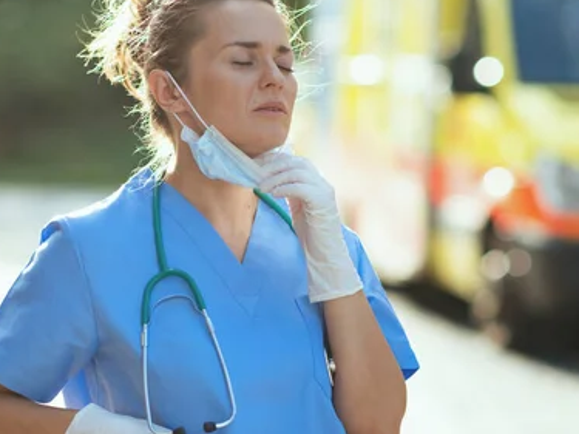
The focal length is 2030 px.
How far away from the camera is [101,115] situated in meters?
46.0

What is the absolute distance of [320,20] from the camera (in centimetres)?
1693

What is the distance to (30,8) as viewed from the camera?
148 ft

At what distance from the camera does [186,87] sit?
3322 millimetres

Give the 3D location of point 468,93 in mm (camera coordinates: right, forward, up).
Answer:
(1006, 11404, 694)

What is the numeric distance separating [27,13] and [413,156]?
107ft

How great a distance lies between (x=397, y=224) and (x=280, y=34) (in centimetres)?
1026

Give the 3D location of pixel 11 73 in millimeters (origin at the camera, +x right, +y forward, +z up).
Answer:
(-5938, 43531, 3068)

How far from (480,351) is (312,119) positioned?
5.80 metres

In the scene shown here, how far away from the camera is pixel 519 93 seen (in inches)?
440

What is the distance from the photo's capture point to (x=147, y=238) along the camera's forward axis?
3.19m

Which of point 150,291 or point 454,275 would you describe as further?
point 454,275

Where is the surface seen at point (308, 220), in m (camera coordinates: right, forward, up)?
(0.03, 3.32, -0.01)

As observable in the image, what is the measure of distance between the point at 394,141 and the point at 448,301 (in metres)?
1.52

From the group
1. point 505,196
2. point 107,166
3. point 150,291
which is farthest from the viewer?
point 107,166

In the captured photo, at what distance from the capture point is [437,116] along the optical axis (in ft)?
40.9

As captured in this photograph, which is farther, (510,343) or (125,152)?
(125,152)

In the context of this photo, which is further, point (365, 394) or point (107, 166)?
point (107, 166)

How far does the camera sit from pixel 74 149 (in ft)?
145

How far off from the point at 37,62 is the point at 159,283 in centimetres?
4087

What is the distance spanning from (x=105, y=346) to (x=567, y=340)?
880 centimetres

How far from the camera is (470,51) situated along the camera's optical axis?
11.8 m

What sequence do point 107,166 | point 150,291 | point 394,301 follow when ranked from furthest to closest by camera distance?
1. point 107,166
2. point 394,301
3. point 150,291
